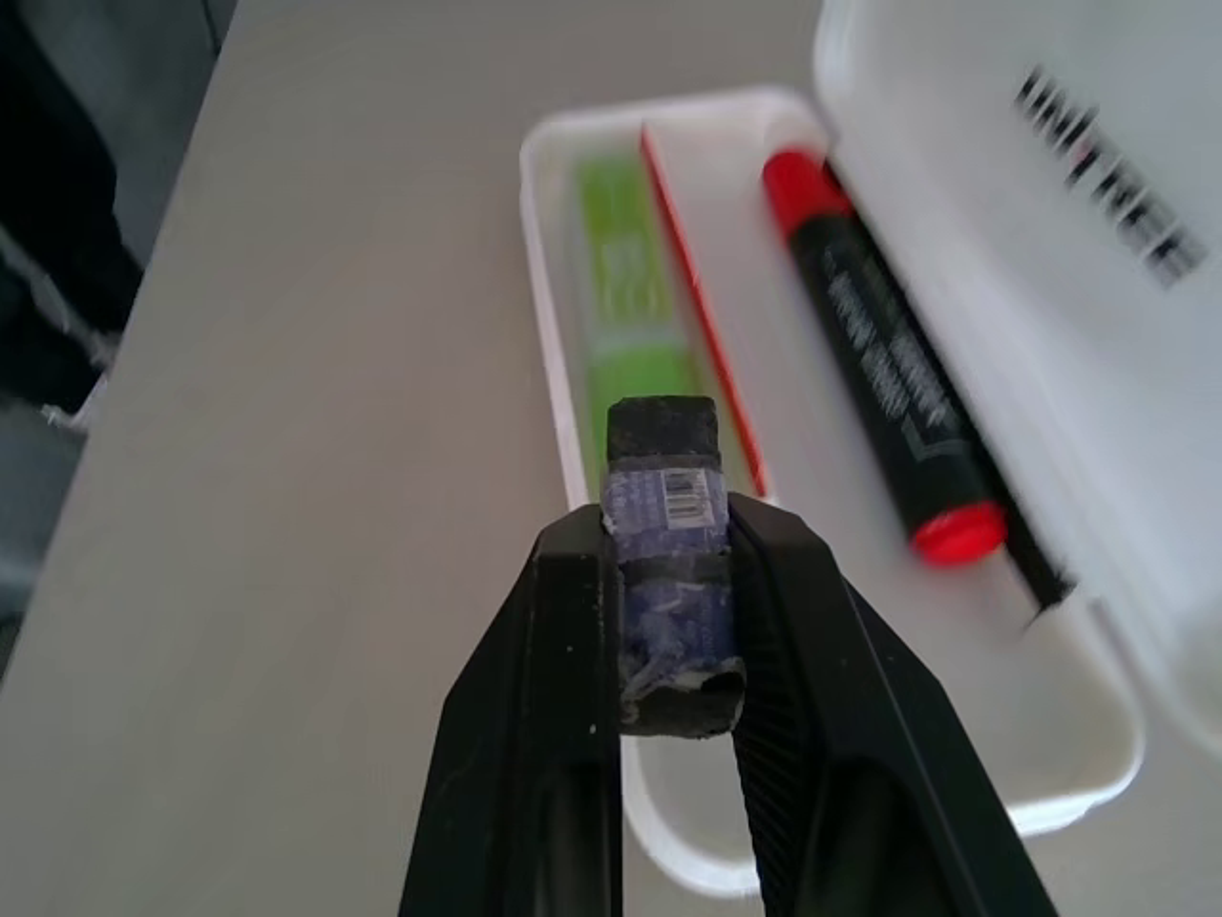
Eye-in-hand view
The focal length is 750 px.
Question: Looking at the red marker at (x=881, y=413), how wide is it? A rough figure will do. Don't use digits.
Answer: two centimetres

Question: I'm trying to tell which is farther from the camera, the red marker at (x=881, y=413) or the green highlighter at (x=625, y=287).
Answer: the green highlighter

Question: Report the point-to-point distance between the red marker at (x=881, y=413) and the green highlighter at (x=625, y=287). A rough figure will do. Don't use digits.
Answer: seven centimetres

